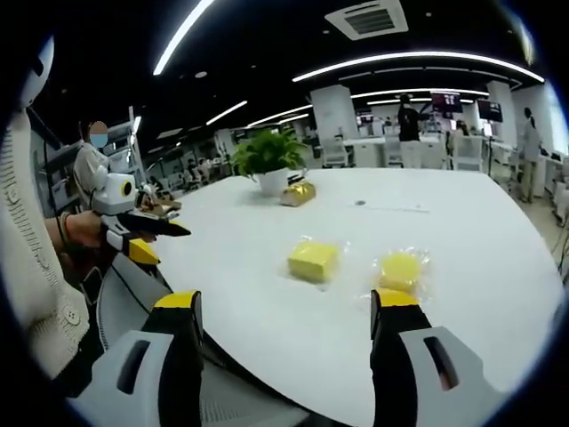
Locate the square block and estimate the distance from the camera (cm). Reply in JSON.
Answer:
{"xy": [312, 261], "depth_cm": 34.5}

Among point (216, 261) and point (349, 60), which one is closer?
point (216, 261)

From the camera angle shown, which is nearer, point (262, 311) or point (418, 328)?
point (418, 328)

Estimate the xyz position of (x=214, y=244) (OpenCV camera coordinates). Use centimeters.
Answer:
(-24.0, 11.1, 59.5)

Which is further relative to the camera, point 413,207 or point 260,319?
point 413,207

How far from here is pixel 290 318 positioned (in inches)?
10.93

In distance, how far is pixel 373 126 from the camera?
183.92 inches

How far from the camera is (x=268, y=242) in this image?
21.07 inches

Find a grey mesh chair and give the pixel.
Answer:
(133, 293)

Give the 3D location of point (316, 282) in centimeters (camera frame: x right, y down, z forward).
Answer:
(6.1, 13.9, 34.5)

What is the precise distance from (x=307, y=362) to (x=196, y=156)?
580.9cm

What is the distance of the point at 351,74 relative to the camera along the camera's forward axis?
3.952 m

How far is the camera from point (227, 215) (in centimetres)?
84.4

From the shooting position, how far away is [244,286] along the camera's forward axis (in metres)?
0.373

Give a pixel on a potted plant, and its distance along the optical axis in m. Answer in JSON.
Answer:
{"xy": [267, 156], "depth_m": 0.788}

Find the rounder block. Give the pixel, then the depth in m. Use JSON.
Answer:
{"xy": [400, 269], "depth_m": 0.264}

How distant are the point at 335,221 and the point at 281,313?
0.351 metres

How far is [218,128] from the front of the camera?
4989mm

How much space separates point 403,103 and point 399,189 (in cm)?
247.0

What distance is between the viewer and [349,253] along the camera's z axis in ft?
1.326

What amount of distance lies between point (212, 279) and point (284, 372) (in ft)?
0.962

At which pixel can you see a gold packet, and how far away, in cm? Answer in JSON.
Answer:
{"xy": [298, 191], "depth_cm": 74.5}
